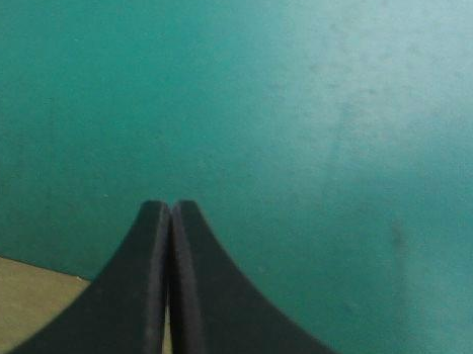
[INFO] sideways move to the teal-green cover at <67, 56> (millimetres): left: 60
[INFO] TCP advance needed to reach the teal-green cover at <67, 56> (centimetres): 19.0
